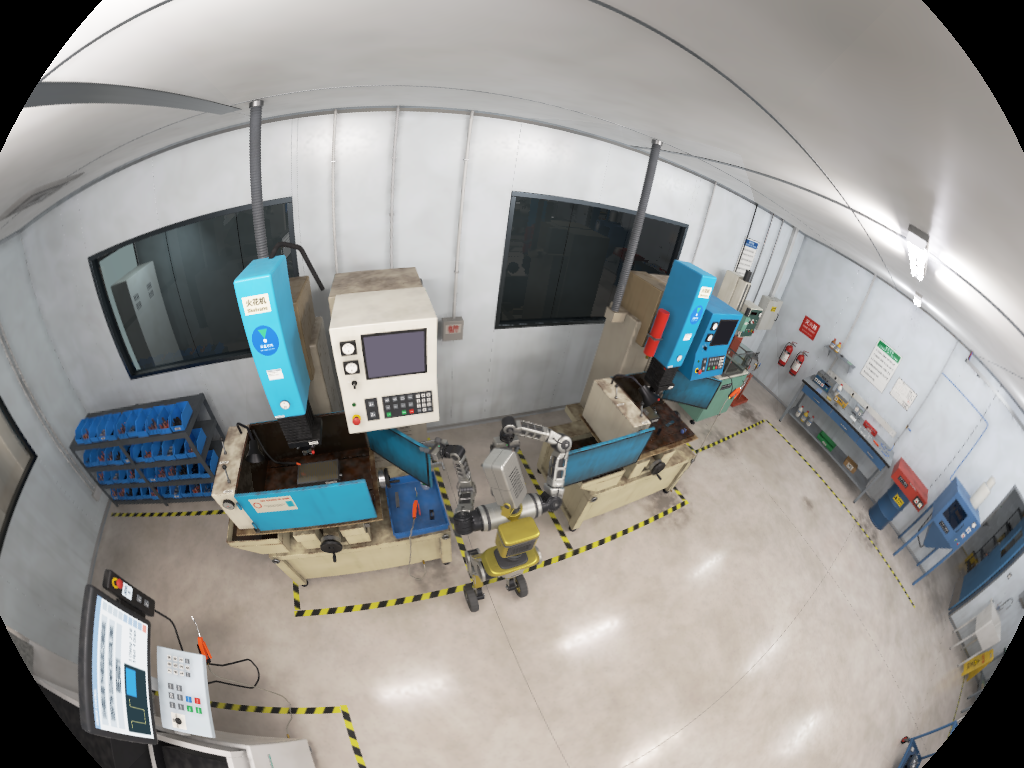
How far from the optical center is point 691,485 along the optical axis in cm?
316.8

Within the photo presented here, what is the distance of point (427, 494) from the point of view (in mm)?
2132

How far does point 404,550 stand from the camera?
1977 mm

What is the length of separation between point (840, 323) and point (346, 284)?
6.397m

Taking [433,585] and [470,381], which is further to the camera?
[470,381]

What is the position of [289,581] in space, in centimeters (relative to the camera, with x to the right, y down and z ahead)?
(-167.7, 148.9, 186.0)

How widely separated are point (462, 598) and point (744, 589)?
2.504 meters

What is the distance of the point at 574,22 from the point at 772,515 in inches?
172.18

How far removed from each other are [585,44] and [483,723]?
10.088ft

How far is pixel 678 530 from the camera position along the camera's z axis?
8.898 feet

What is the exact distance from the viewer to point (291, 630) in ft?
5.150

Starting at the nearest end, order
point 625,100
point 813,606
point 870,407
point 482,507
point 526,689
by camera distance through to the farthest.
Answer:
point 625,100
point 482,507
point 526,689
point 813,606
point 870,407

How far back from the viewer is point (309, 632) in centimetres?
160.5

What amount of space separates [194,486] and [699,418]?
568.2 cm

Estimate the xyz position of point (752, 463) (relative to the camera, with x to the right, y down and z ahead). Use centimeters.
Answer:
(309.0, 102.1, 350.8)

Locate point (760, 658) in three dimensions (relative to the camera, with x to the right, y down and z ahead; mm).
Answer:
(2085, 2304, 1608)

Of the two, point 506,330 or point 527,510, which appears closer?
point 527,510

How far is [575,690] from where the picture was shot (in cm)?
158.0

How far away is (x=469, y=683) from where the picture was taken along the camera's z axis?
1575 millimetres

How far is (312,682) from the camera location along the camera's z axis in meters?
1.321

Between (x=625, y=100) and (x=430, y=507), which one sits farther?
(x=430, y=507)

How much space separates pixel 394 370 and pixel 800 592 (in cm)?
409.1

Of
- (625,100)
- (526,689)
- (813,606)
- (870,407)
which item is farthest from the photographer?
(870,407)
